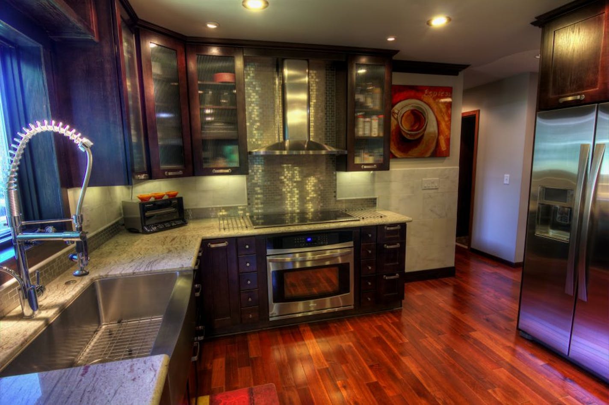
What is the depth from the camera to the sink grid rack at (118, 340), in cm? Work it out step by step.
Edge pixels: (76, 364), (161, 316)
Physical size across the view ≈ 43.4 cm
Size in the image = √((161 − 76)² + (364 − 316)²) = 98 px
Focal length ≈ 300 px
Distance = focal length × physical size / size in the image = 300 × 43.4 / 98 = 132.9 cm
